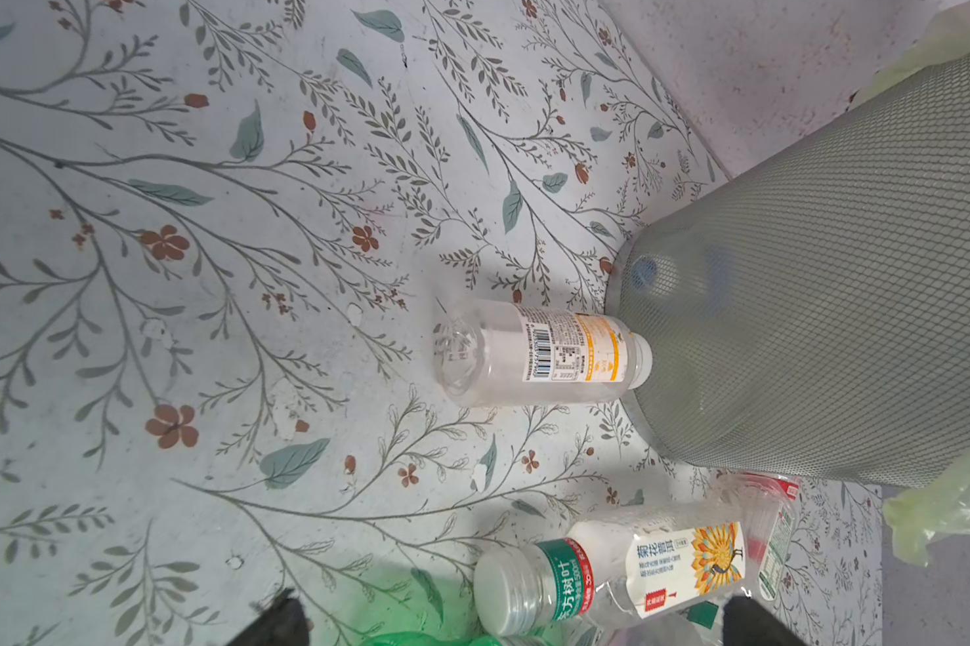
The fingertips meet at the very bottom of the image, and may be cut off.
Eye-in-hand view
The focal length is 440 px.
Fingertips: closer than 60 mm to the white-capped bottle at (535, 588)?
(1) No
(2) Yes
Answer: 1
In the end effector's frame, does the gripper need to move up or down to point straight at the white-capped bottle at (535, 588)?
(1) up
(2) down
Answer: 2
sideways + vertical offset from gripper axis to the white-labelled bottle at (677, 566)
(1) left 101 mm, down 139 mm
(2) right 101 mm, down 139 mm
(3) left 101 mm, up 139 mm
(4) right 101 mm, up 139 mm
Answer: 2
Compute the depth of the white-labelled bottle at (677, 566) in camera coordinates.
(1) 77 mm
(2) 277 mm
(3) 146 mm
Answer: 2
